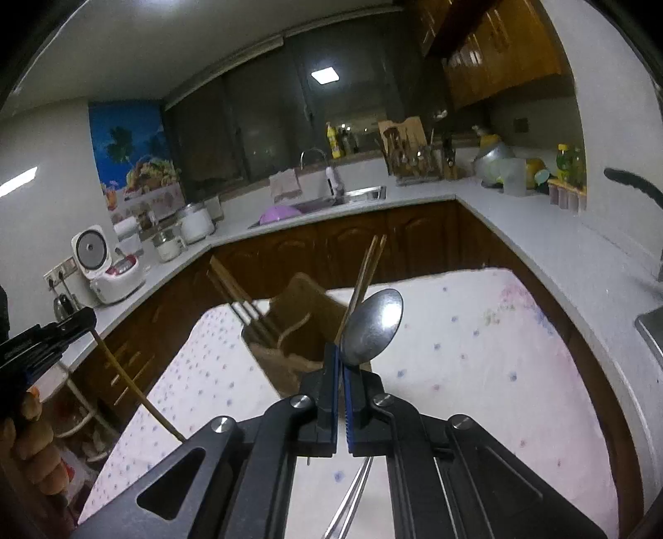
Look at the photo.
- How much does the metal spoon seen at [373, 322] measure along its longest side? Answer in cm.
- 4 cm
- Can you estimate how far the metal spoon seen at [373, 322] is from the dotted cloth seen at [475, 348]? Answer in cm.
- 33 cm
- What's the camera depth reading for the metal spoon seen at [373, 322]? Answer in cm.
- 10 cm
